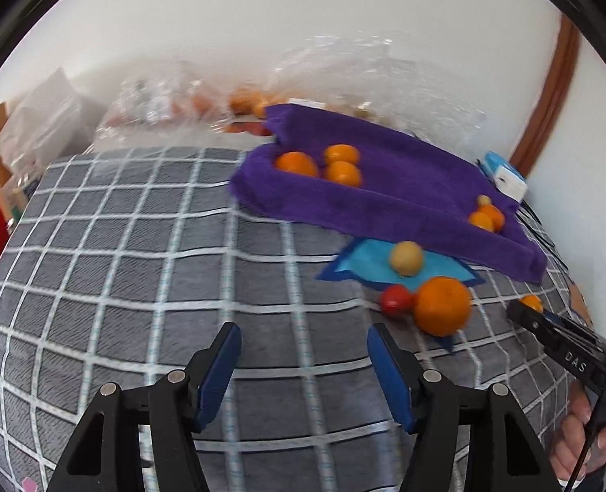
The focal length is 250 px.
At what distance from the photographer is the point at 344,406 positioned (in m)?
0.109

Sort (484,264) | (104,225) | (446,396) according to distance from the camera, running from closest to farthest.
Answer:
(446,396)
(104,225)
(484,264)

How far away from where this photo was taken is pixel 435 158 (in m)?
0.339

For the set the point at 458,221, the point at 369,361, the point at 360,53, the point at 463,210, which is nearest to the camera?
the point at 369,361

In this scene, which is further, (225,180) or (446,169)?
(446,169)

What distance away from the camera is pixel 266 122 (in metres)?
0.249

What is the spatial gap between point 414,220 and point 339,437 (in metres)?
0.168

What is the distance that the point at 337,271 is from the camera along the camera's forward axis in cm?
17.1

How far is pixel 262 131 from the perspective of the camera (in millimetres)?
315

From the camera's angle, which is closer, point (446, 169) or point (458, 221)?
point (458, 221)

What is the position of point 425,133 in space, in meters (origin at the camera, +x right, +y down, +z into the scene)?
(0.211, -0.200, 0.364)

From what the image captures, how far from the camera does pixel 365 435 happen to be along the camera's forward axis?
0.097 m

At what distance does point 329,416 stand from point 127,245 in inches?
6.76

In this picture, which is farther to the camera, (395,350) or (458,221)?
(458,221)

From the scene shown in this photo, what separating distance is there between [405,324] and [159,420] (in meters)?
0.151

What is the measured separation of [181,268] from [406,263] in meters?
0.156

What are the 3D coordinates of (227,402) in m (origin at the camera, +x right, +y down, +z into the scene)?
(-0.037, 0.075, 0.100)

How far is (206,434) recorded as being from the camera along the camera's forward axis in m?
0.085

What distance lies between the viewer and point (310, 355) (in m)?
0.127

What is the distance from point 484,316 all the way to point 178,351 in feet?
0.772

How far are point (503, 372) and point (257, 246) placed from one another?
221mm

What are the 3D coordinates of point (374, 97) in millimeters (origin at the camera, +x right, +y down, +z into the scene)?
(126, -270, 378)

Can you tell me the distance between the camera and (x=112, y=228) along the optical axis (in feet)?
0.506
